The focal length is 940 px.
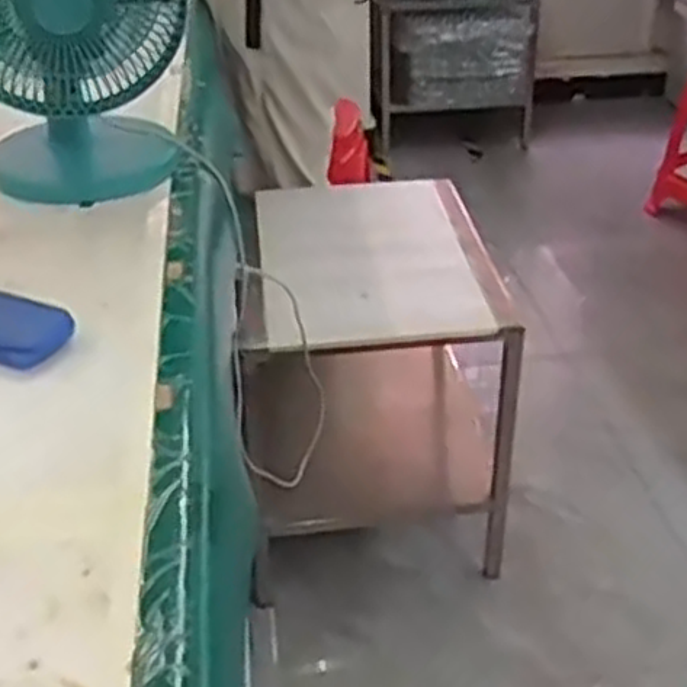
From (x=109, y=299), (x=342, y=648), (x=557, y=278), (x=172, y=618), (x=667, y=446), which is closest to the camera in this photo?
(x=172, y=618)

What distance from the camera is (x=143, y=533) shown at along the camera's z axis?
56.9cm

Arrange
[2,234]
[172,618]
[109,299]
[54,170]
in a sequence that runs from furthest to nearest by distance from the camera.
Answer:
[54,170] > [2,234] > [109,299] > [172,618]

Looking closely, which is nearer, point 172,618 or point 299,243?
point 172,618

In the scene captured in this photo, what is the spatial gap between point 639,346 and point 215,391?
1554 millimetres

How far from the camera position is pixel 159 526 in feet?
1.895

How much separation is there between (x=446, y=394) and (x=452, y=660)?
505 mm

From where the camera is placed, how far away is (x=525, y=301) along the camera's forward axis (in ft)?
7.211

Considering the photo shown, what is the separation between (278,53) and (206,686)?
1.231 metres

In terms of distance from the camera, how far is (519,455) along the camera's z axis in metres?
1.740

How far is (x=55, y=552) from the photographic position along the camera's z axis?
0.562 m

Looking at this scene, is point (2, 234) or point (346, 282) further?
point (346, 282)

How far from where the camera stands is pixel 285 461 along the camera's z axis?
4.228ft

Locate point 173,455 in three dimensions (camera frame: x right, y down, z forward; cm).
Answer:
(-11.4, 7.5, 64.0)

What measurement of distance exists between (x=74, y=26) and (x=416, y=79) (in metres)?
1.979

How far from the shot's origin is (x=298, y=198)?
1619 mm

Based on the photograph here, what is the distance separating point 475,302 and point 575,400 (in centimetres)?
61.1

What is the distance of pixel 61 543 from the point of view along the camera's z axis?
568mm

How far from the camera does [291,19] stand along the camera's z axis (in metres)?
1.524

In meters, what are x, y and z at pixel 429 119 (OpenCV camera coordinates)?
(0.260, -0.677, 2.792)

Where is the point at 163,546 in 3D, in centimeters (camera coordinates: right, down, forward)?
(-10.6, 11.9, 56.5)

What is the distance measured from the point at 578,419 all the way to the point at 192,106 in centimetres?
102.4

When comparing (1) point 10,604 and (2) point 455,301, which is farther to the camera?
(2) point 455,301
